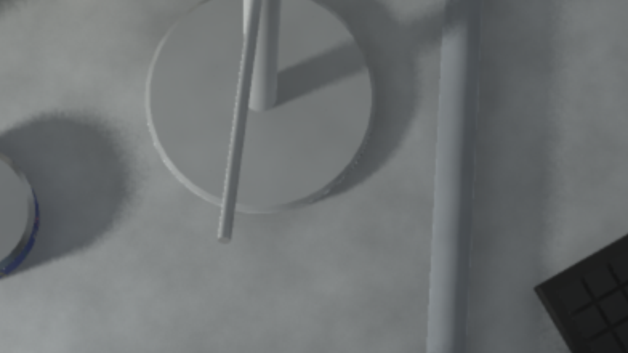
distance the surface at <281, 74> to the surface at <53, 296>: 0.20 m
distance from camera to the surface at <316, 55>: 1.41 m
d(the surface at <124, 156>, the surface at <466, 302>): 0.24 m
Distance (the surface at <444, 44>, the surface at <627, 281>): 0.19 m
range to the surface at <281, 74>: 1.41 m
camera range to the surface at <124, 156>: 1.41 m
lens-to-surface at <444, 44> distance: 1.41 m
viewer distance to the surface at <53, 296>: 1.40 m
